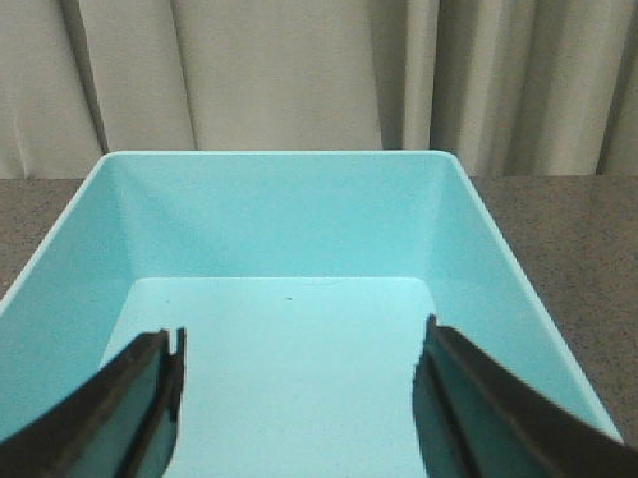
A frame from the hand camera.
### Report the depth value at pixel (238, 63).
Around 59.3cm.

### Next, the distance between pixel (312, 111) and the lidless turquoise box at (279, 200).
Around 19.0cm.

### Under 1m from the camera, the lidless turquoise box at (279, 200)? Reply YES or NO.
YES.

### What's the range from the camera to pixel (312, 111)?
Around 60.7cm.

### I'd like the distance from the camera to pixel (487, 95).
Around 61.6cm.

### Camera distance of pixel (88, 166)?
Around 62.5cm.

